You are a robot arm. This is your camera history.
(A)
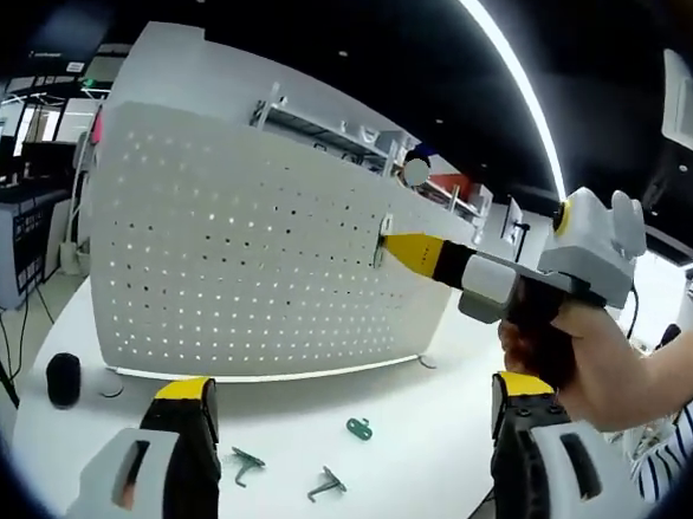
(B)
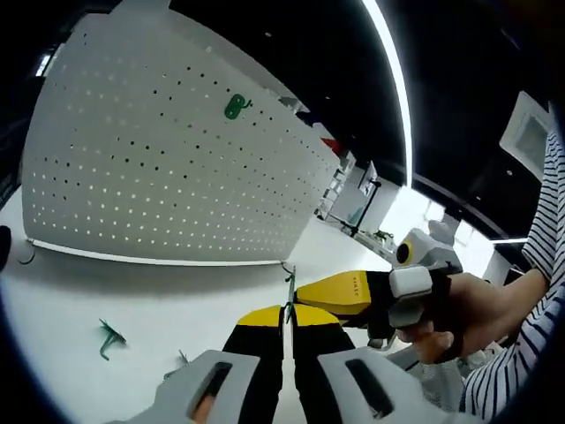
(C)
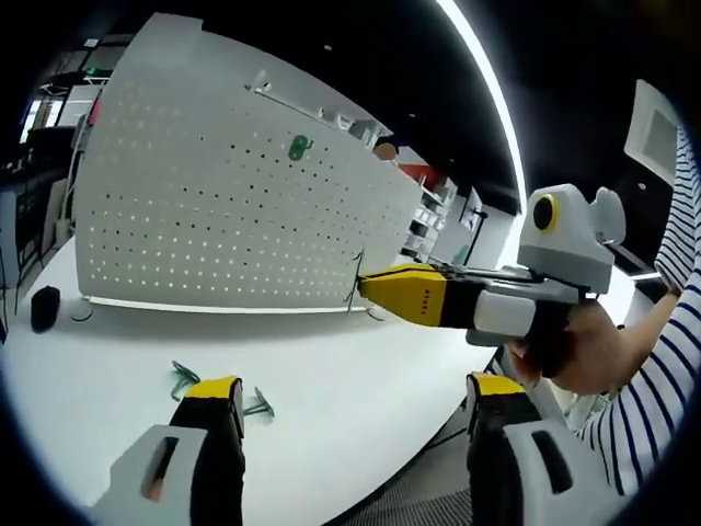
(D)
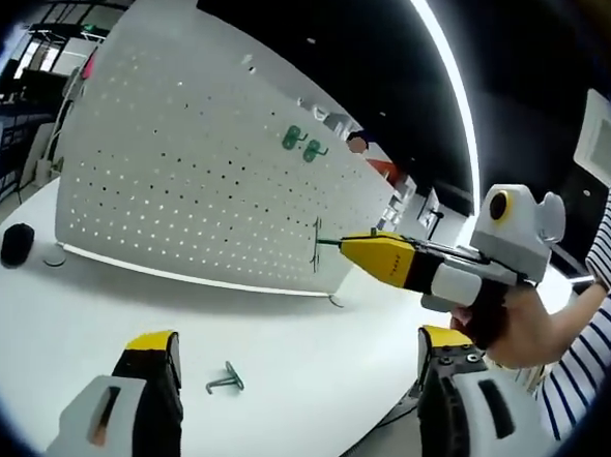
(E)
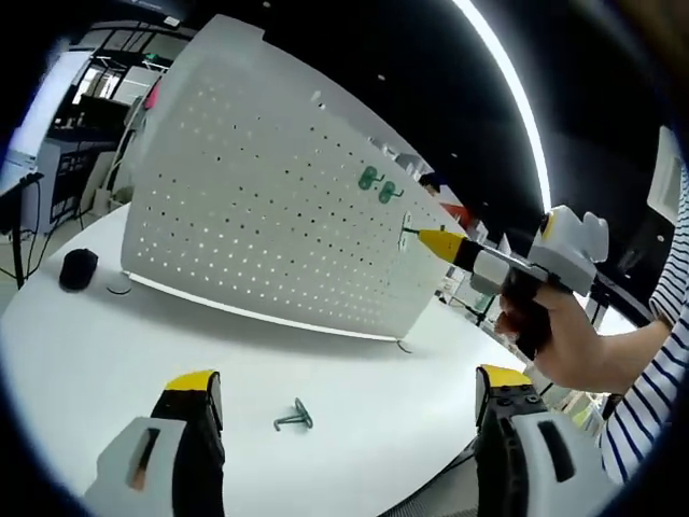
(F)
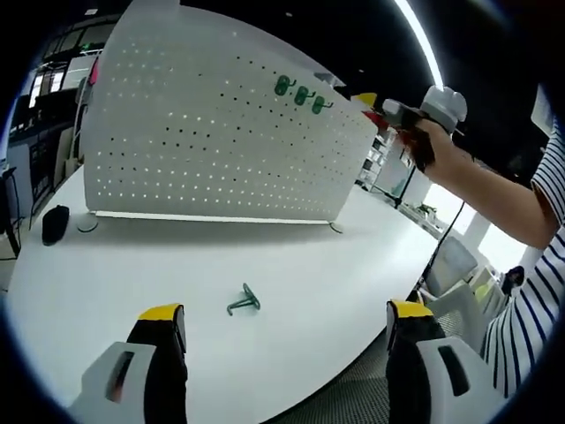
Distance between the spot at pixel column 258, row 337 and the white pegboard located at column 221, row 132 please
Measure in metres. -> 0.331 meters
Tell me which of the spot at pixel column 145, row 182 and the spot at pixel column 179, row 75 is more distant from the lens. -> the spot at pixel column 145, row 182
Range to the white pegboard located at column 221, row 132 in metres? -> 0.300 meters
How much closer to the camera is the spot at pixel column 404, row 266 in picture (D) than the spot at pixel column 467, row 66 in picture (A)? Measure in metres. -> 1.595 meters
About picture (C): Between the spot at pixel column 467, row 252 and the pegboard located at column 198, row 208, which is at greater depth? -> the spot at pixel column 467, row 252
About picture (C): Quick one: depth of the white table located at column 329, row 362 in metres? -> 0.377 meters
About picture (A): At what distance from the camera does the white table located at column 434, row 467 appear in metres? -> 0.260 meters
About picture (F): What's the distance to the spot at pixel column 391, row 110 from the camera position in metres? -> 0.227 meters
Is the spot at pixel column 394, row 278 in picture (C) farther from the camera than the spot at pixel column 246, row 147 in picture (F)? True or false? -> false
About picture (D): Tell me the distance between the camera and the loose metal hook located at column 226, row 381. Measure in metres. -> 0.210 meters
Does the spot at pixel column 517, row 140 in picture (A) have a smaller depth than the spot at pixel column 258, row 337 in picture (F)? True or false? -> false
